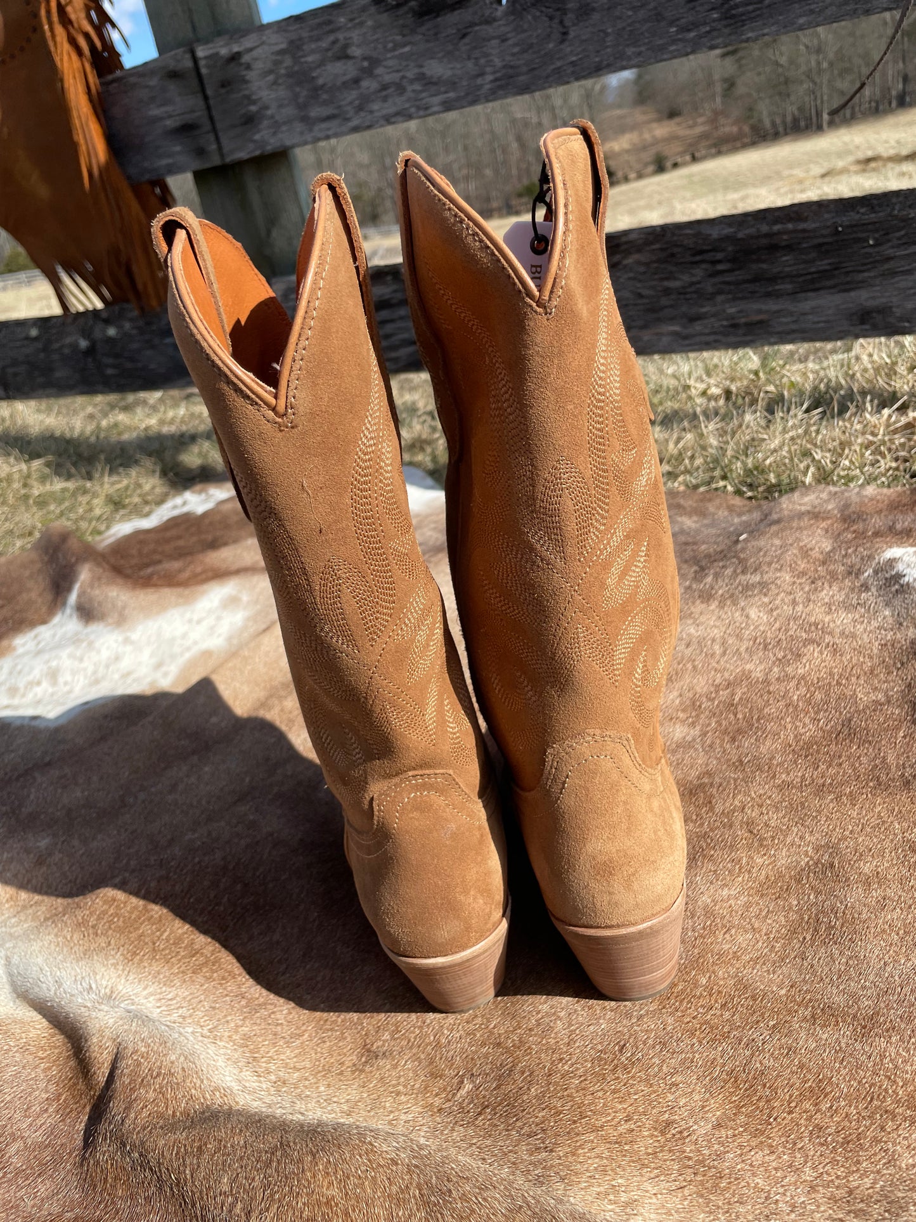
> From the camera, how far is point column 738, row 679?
64.7 cm
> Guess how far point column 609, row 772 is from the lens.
49.2 cm
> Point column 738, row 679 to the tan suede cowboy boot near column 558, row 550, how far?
21.8 cm
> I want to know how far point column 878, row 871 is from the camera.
51.3 cm
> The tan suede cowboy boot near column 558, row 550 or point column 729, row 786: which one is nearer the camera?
the tan suede cowboy boot near column 558, row 550
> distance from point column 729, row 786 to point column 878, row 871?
8.5 cm
